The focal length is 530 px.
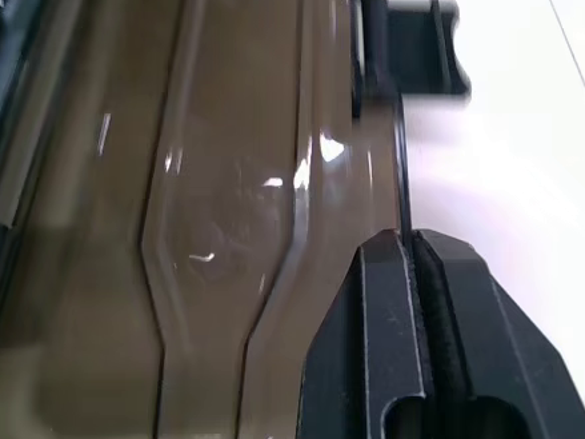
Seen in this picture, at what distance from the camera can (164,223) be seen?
13.5 cm

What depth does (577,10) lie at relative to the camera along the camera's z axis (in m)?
0.314

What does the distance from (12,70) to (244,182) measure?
65mm

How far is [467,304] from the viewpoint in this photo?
0.067m

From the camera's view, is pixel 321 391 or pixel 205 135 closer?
pixel 321 391

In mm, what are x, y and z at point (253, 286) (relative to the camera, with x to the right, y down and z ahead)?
(-9, 16, 127)

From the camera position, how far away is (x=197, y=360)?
119 millimetres

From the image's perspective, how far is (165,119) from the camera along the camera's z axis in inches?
5.86

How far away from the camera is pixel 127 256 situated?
132 mm

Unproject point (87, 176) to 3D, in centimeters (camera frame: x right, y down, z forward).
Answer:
(-5.3, -1.1, 14.1)

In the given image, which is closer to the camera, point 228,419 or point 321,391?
point 321,391

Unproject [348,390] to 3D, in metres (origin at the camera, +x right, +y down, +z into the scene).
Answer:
(0.007, 0.020, 0.060)

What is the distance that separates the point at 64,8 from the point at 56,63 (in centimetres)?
1.9

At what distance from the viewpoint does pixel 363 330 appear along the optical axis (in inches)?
2.61

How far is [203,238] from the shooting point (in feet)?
0.435

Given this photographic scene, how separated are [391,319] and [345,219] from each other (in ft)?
0.221

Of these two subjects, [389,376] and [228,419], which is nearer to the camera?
[389,376]

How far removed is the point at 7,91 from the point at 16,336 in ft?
0.200

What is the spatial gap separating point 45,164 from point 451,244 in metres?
0.108

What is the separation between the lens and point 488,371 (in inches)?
2.31
